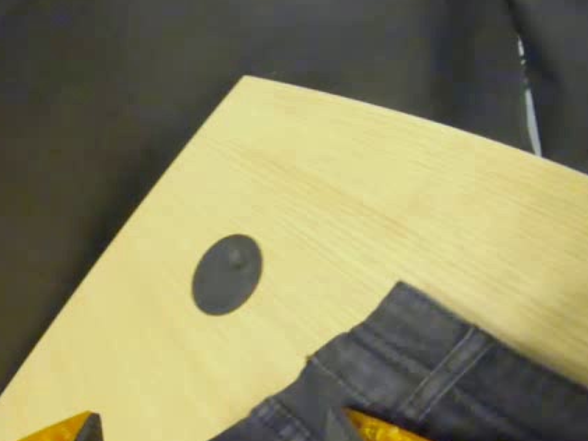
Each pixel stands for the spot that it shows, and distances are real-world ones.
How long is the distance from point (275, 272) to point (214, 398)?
8.7cm

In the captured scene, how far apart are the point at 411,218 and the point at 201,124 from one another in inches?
10.00

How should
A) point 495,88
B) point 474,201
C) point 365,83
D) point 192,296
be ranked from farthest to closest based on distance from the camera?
point 495,88 > point 365,83 > point 192,296 > point 474,201

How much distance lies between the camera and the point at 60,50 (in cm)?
29.1

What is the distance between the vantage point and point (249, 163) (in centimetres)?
32.5

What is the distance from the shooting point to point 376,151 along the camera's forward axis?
26.1 centimetres

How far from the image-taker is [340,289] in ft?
0.73

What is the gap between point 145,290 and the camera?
1.027 ft

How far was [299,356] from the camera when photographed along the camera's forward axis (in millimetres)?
212

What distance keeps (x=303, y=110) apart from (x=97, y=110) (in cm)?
16.8

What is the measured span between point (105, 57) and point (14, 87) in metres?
0.08

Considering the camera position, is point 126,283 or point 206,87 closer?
point 126,283

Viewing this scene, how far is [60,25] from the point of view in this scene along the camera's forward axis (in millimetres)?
282

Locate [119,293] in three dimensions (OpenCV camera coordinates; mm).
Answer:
(-137, 66, 330)

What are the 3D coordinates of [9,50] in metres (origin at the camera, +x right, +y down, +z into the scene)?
(-0.203, -0.149, 0.261)

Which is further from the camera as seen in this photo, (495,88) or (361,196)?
(495,88)

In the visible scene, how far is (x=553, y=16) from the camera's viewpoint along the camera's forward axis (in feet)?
1.73

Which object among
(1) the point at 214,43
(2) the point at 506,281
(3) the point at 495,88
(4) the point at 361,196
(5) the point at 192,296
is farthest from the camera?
(3) the point at 495,88

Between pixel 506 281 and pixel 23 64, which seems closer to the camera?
pixel 506 281

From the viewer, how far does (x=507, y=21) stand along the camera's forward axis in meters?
0.56

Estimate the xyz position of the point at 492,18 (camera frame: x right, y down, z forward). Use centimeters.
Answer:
(29.4, -31.9, 53.2)

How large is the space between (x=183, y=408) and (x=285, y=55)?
1.179 feet

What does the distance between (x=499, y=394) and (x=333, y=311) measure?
0.10 meters
